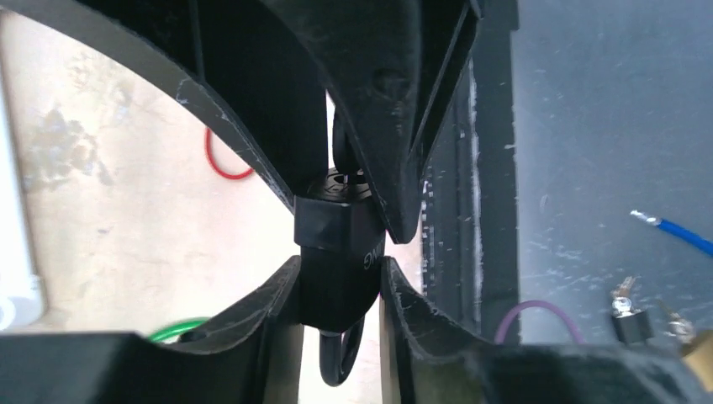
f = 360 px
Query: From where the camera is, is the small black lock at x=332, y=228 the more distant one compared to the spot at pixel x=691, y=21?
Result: no
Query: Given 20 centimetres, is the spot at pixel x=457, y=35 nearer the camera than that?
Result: yes
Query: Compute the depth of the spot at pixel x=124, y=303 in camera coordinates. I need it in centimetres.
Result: Roughly 40.7 centimetres from the viewpoint.
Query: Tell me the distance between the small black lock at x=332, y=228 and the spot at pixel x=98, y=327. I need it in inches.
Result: Straight line: 16.9 inches.
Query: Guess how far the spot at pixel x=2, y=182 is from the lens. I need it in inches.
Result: Its depth is about 15.5 inches.
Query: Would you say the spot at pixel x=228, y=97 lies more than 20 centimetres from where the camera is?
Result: no
